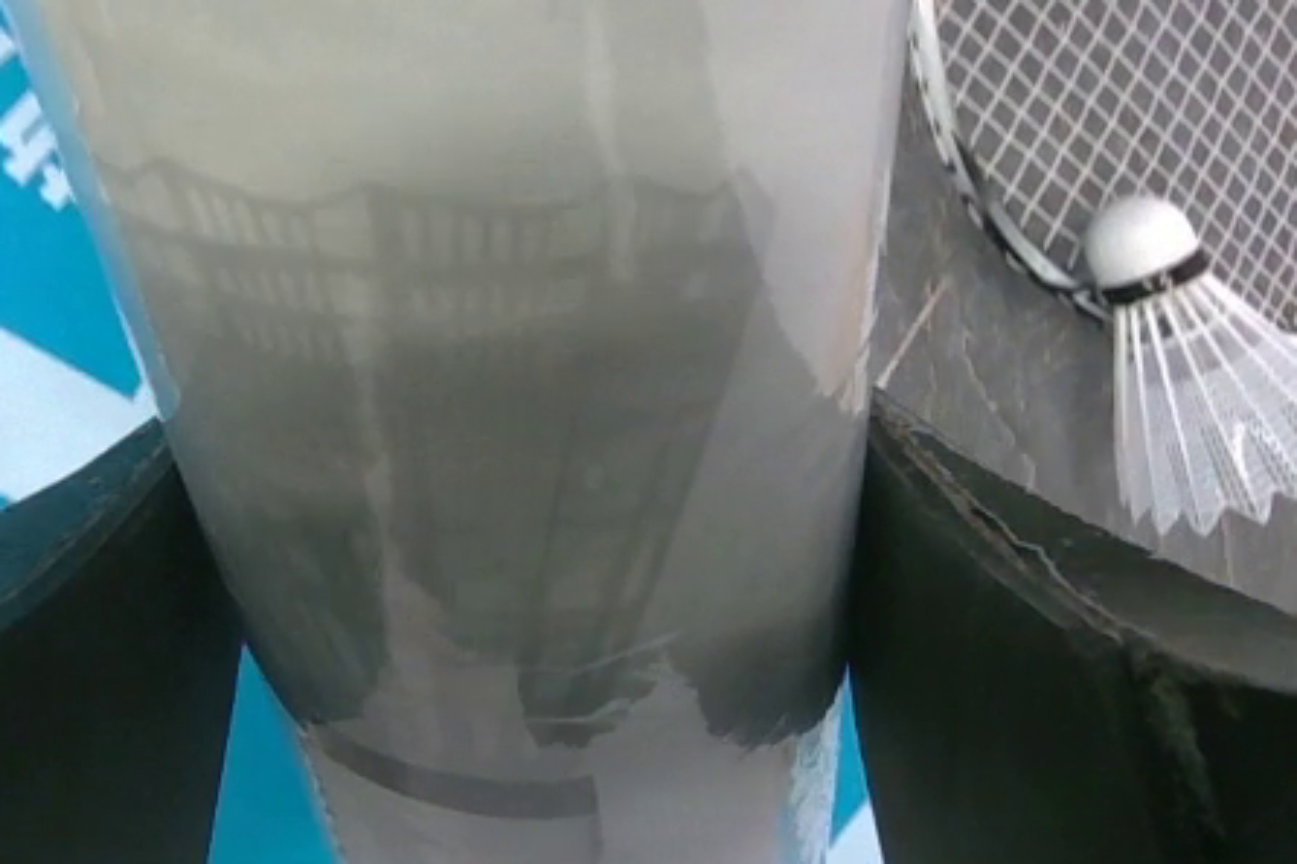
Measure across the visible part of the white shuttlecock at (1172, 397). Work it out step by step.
Real span ≈ 4.9 cm
Endpoints: (1117, 450), (1260, 314)
Span in the image = √((1260 − 1117)² + (450 − 314)²) = 197 px
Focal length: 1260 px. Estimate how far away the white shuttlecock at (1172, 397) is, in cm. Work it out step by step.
Distance = focal length × real span ÷ span in the image = 1260 × 4.9 ÷ 197 = 31.3 cm
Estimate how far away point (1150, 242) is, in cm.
31.2
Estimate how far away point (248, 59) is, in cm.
7.0
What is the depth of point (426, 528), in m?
0.091
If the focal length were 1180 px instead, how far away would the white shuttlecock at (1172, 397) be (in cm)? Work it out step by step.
Distance = focal length × real span ÷ span in the image = 1180 × 4.9 ÷ 197 = 29.4 cm
